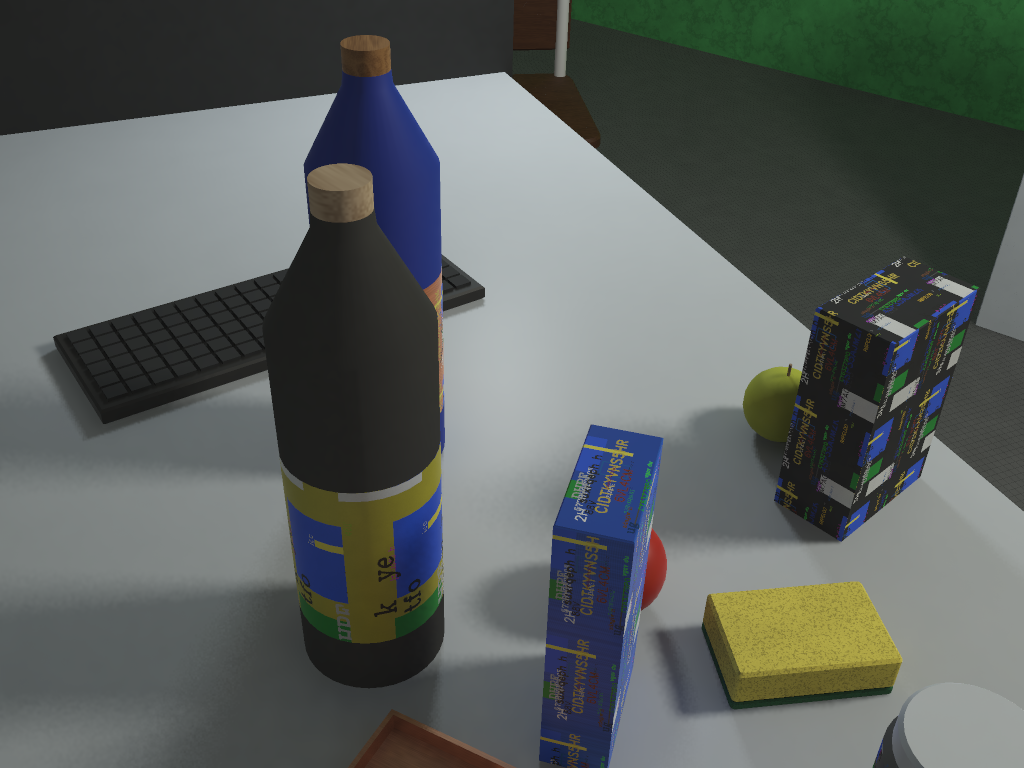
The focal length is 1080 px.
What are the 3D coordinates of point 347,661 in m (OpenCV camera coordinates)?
(-0.097, 0.163, 0.632)

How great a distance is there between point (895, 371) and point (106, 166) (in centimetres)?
92.9

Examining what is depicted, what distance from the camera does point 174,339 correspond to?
0.92 metres

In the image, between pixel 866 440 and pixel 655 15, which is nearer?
pixel 866 440

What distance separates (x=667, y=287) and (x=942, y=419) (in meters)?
1.48

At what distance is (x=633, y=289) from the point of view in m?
1.03

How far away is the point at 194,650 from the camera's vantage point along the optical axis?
0.67 metres

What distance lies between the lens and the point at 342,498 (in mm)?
556

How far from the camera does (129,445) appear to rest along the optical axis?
825mm

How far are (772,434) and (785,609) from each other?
7.62 inches

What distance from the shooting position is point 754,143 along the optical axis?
347.9 centimetres

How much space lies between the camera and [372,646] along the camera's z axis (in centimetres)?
62.3

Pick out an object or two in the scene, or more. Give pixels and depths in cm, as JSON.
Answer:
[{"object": "box", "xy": [596, 594], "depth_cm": 51.8}, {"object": "bottle", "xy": [359, 440], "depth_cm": 53.5}]

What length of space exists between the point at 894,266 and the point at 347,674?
1.482 feet

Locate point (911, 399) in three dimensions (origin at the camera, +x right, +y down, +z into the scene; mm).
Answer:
(268, 10, 722)

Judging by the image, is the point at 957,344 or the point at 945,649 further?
the point at 957,344

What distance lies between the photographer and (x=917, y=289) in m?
0.71

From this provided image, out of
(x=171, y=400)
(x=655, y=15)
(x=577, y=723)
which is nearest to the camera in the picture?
(x=577, y=723)
